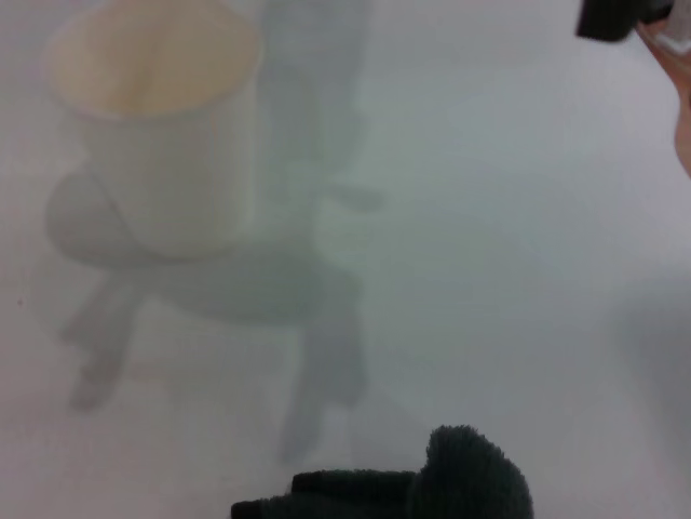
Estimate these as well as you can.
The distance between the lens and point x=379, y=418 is 0.225 metres.
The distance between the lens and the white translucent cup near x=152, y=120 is 0.195 metres.
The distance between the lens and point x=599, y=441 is 0.223 metres.
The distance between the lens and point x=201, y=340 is 0.242 metres.
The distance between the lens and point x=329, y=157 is 0.304 metres.
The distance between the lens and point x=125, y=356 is 0.237 metres.
